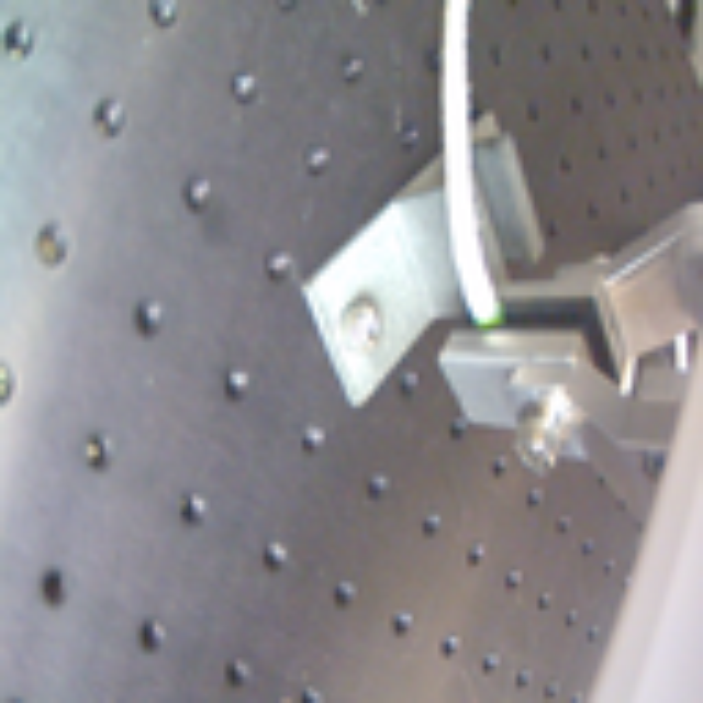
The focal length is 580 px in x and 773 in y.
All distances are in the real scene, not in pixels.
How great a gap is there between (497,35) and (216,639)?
17.7 centimetres

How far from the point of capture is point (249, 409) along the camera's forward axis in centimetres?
13.8

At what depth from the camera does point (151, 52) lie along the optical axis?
0.400 feet

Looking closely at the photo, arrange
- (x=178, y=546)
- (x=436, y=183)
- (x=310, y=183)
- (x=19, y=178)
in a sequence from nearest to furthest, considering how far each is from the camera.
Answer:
(x=19, y=178) → (x=178, y=546) → (x=310, y=183) → (x=436, y=183)

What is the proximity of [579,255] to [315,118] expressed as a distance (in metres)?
0.13

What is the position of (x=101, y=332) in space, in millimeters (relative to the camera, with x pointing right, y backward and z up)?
(-53, -117, 3)

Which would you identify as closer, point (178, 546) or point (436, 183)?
point (178, 546)

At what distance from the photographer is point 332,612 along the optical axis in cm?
15.3

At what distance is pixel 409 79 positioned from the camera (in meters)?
0.17

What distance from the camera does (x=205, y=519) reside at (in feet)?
0.43

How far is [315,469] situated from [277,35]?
8.6cm

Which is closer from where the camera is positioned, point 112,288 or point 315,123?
point 112,288

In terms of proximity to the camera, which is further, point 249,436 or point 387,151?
point 387,151

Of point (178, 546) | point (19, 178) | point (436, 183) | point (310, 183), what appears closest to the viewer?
point (19, 178)

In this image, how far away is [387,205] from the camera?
0.16m

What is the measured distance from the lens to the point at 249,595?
0.453 feet

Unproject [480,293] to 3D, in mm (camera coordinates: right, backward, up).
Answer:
(32, -134, 10)

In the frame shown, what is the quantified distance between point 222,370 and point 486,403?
0.208ft

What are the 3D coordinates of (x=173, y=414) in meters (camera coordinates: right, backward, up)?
(-0.039, -0.127, -0.011)

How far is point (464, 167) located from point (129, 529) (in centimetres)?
9.9

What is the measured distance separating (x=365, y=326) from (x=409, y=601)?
0.221 feet

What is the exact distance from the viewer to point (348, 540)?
6.17 inches

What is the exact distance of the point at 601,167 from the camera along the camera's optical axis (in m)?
0.24
